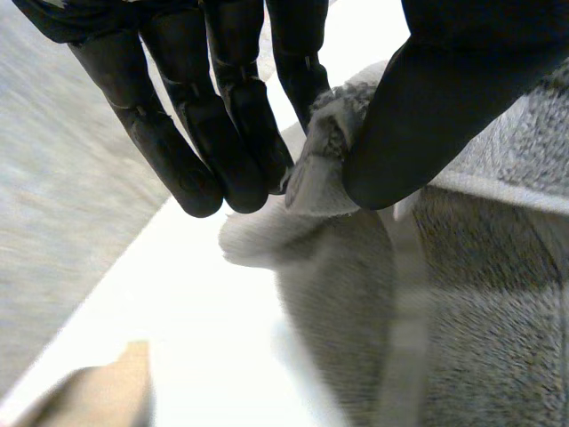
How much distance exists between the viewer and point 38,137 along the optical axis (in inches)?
17.81

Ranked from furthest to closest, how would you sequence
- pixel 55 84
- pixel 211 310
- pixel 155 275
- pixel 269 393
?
pixel 55 84 → pixel 155 275 → pixel 211 310 → pixel 269 393

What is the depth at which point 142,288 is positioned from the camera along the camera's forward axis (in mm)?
362

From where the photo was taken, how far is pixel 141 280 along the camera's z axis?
0.38 meters

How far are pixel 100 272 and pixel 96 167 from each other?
0.15 meters

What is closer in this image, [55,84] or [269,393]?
[269,393]

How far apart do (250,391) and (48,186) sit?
428mm

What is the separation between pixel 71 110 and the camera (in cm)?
47.5

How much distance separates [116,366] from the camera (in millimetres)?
269

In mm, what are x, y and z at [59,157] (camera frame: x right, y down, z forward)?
(-306, -81, 469)

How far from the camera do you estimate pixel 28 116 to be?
44.4 cm

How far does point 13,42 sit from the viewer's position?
431mm

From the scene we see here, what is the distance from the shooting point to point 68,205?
480 mm

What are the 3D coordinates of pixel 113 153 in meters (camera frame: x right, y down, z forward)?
(-0.255, -0.093, 0.515)

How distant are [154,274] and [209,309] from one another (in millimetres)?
135

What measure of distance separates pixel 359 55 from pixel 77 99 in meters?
0.39

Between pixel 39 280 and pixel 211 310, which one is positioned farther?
pixel 39 280

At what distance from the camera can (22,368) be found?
456 millimetres

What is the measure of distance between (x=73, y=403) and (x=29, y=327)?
29.0cm

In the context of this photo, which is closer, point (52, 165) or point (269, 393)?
point (269, 393)

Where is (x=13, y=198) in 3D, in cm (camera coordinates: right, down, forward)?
(-34.5, -2.2, 43.9)

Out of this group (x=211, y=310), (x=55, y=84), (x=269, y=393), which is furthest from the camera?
(x=55, y=84)

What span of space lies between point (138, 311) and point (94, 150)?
28.3 cm
